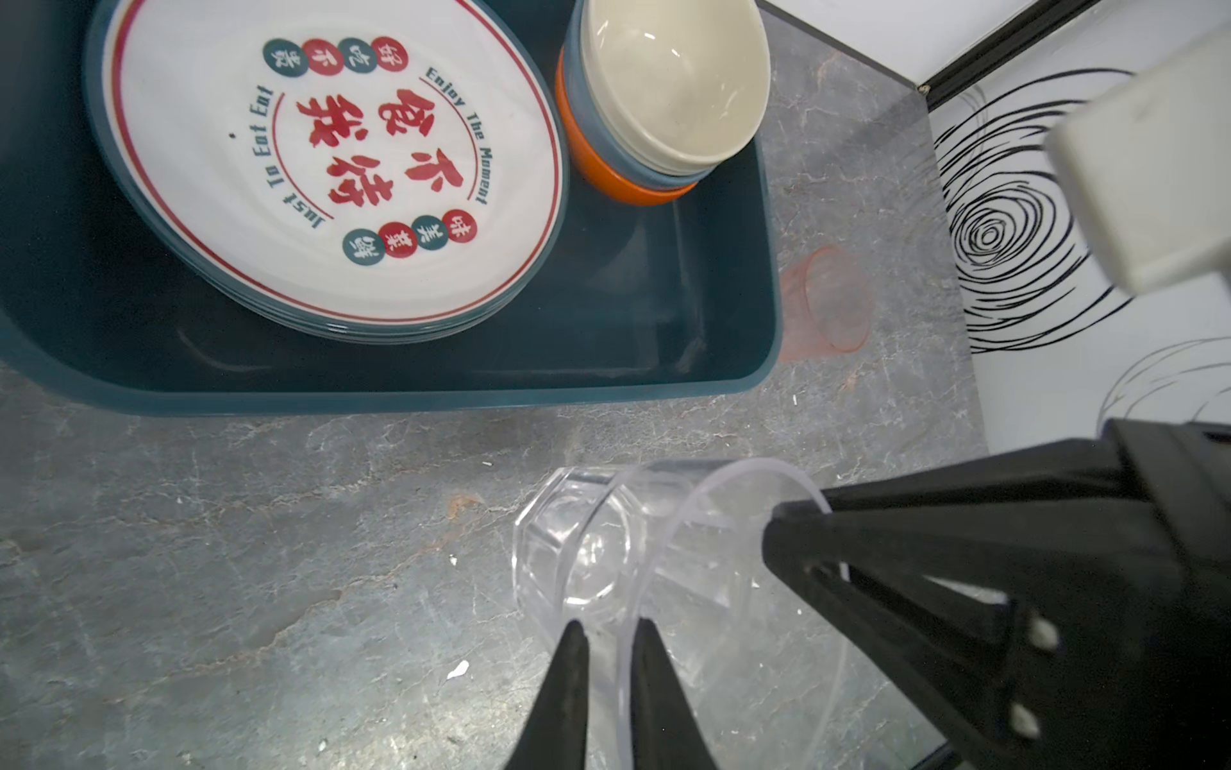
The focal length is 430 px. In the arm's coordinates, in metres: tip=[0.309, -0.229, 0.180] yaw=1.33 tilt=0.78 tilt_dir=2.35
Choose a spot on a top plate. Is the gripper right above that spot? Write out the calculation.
Top plate: at (335, 145)
Where the gripper would land: (464, 538)
Gap right in the picture ≈ -0.079 m
Gap up in the picture ≈ 0.188 m
Picture right, in the arm's axes = (cos(yaw), sin(yaw)) = (cos(1.33), sin(1.33)) = (0.238, 0.971)
Picture up, in the arm's axes = (-sin(yaw), cos(yaw)) = (-0.971, 0.238)
Move = gap right × picture right + gap up × picture up = -0.079 × (0.238, 0.971) + 0.188 × (-0.971, 0.238) = (-0.201, -0.032) m
Target = tip + move = (0.309, -0.229) + (-0.201, -0.032) = (0.108, -0.261) m
Distance to move = √((-0.201)² + (-0.032)²) = 0.204 m
Lined up (within 0.02 m)? 0.204 ≥ 0.02, so no
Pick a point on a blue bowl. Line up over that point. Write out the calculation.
Blue bowl: at (600, 137)
Where the gripper would land: (464, 538)
Gap right in the picture ≈ 0.049 m
Gap up in the picture ≈ 0.208 m
Picture right, in the arm's axes = (cos(yaw), sin(yaw)) = (cos(1.33), sin(1.33)) = (0.238, 0.971)
Picture up, in the arm's axes = (-sin(yaw), cos(yaw)) = (-0.971, 0.238)
Move = gap right × picture right + gap up × picture up = 0.049 × (0.238, 0.971) + 0.208 × (-0.971, 0.238) = (-0.190, 0.097) m
Target = tip + move = (0.309, -0.229) + (-0.190, 0.097) = (0.119, -0.132) m
Distance to move = √((-0.190)² + 0.097²) = 0.213 m
Lined up to begin with (within 0.02 m)? 0.213 ≥ 0.02, so no
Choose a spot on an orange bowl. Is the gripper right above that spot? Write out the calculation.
Orange bowl: at (600, 174)
Where the gripper would land: (464, 538)
Gap right in the picture ≈ 0.060 m
Gap up in the picture ≈ 0.202 m
Picture right, in the arm's axes = (cos(yaw), sin(yaw)) = (cos(1.33), sin(1.33)) = (0.238, 0.971)
Picture up, in the arm's axes = (-sin(yaw), cos(yaw)) = (-0.971, 0.238)
Move = gap right × picture right + gap up × picture up = 0.060 × (0.238, 0.971) + 0.202 × (-0.971, 0.238) = (-0.182, 0.106) m
Target = tip + move = (0.309, -0.229) + (-0.182, 0.106) = (0.127, -0.123) m
Distance to move = √((-0.182)² + 0.106²) = 0.211 m
Lined up (within 0.02 m)? 0.211 ≥ 0.02, so no
